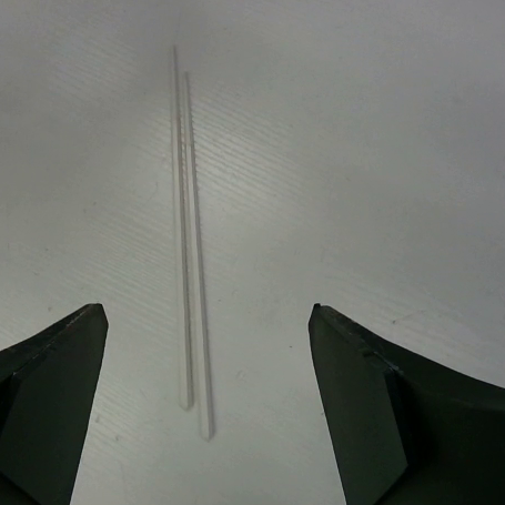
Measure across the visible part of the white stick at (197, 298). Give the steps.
Physical span ≈ 21.8 cm
Endpoints: (183, 95), (207, 440)
Span in the image = sqrt((207 - 183)^2 + (440 - 95)^2) = 346 px
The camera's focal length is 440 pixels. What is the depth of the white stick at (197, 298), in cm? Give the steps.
Distance from the camera = focal length * physical span / span in the image = 440 * 21.8 / 346 = 27.7 cm
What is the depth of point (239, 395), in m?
0.27
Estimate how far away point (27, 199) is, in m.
0.29
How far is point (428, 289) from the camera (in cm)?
25.8
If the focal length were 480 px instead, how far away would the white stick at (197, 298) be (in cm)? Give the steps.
Distance from the camera = focal length * physical span / span in the image = 480 * 21.8 / 346 = 30.2 cm
